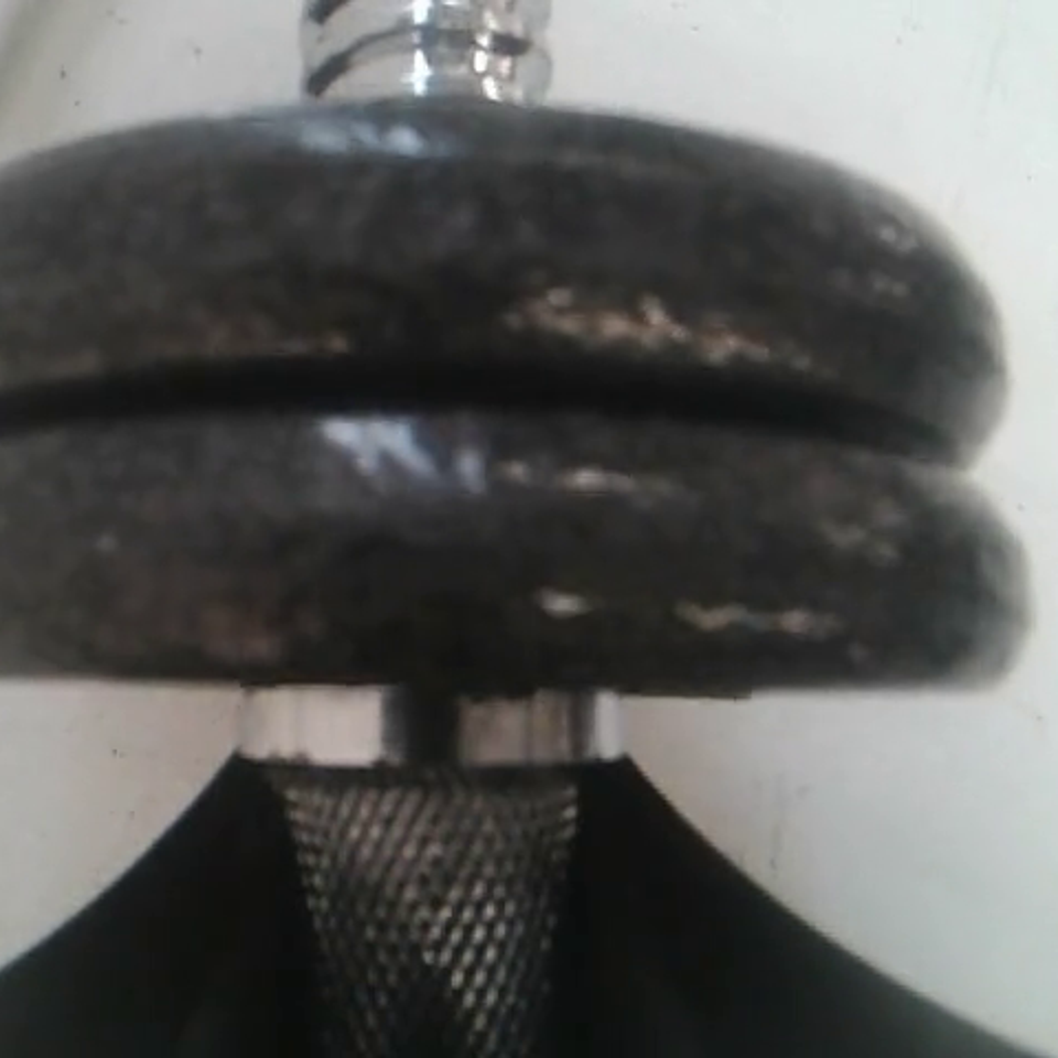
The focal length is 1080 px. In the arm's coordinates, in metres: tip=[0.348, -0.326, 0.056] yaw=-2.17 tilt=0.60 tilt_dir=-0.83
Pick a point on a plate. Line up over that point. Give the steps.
Plate: pixel (428, 265)
Where the gripper would land: (427, 769)
Gap right in the image ≈ -0.011 m
Gap up in the image ≈ 0.031 m
Image right, in the arm's axes = (cos(yaw), sin(yaw)) = (cos(-2.17), sin(-2.17)) = (-0.564, -0.826)
Image up, in the arm's axes = (-sin(yaw), cos(yaw)) = (0.826, -0.564)
Move = gap right × image right + gap up × image up = -0.011 × (-0.564, -0.826) + 0.031 × (0.826, -0.564) = (0.032, -0.008) m
Target = tip + move = (0.348, -0.326) + (0.032, -0.008) = (0.380, -0.334) m
Distance to move = √(0.032² + (-0.008)²) = 0.033 m
Lined up to begin with (within 0.02 m)? 0.033 ≥ 0.02, so no
